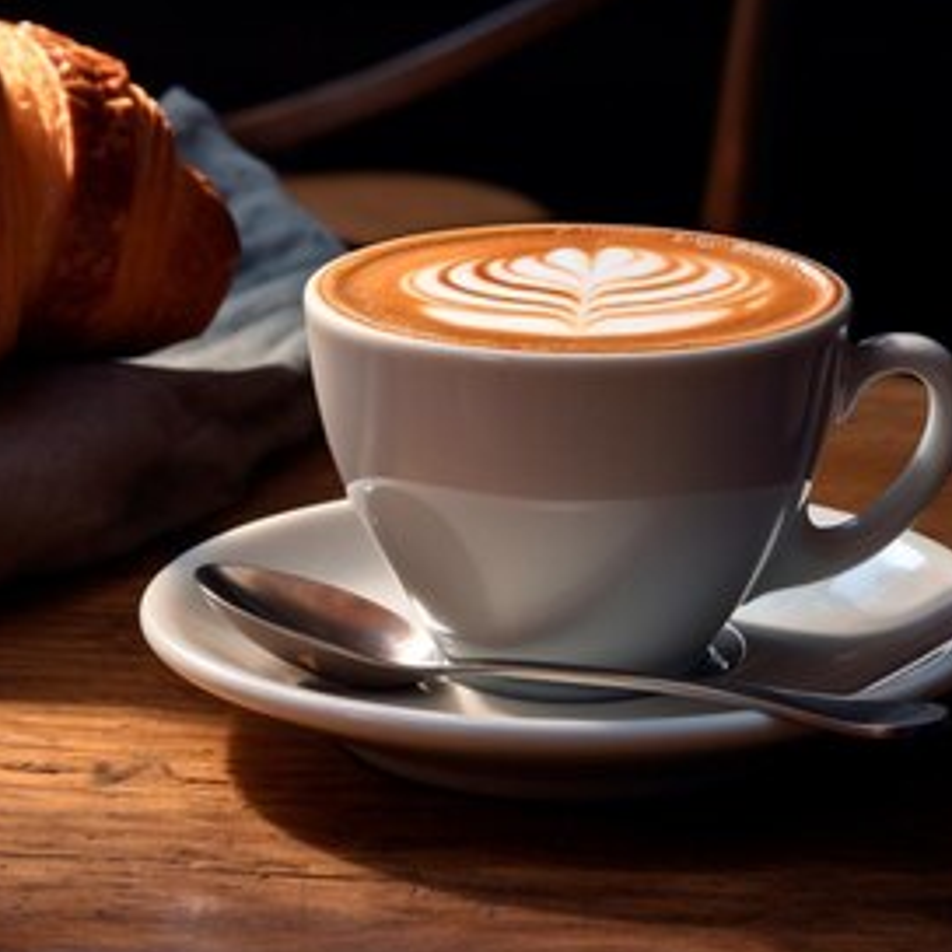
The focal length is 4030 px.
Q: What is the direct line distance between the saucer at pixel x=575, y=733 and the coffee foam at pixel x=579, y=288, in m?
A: Measured in 3D, the distance from the saucer at pixel x=575, y=733 to the coffee foam at pixel x=579, y=288 is 0.088 meters.
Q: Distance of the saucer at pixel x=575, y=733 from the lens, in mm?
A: From the viewpoint of this photo, the saucer at pixel x=575, y=733 is 616 millimeters away.
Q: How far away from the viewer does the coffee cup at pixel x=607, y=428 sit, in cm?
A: From where the picture was taken, the coffee cup at pixel x=607, y=428 is about 63.9 centimeters away.
